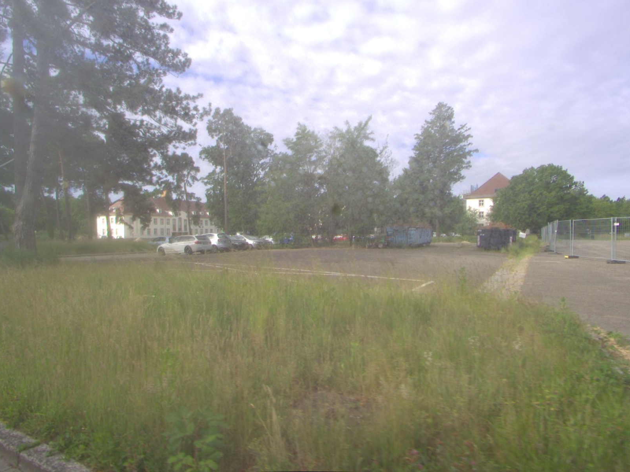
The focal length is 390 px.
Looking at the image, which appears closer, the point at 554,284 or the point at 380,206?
the point at 554,284

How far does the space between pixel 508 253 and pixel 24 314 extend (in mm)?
27200

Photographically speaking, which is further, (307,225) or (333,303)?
(307,225)

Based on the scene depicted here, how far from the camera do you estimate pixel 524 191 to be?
70455mm

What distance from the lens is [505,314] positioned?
529 cm

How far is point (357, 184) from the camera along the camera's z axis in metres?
31.1

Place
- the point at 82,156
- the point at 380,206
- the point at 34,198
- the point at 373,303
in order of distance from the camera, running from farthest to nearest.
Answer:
the point at 380,206, the point at 82,156, the point at 34,198, the point at 373,303

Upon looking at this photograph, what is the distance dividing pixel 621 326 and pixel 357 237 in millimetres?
26044

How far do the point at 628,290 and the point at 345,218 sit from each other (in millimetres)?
23069

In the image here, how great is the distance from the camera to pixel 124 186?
42.6 metres

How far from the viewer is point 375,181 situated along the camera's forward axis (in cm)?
3088

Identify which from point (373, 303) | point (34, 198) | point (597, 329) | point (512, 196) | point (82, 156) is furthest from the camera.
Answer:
point (512, 196)

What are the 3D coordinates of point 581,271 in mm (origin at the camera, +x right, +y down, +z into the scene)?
(9866, 1280, 14542)

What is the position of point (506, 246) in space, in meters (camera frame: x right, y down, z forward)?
(13.90, 0.78, 28.47)

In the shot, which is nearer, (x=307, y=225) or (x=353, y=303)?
(x=353, y=303)

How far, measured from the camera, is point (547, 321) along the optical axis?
18.6 ft

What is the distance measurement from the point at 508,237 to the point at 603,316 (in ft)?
75.4

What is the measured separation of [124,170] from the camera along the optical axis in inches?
847

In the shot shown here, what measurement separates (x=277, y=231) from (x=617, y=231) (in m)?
26.0

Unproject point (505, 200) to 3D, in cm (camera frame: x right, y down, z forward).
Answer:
(3442, -612, 7087)

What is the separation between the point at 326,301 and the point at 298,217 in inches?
1158

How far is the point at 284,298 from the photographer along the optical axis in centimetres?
549

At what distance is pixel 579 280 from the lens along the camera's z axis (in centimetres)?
1190
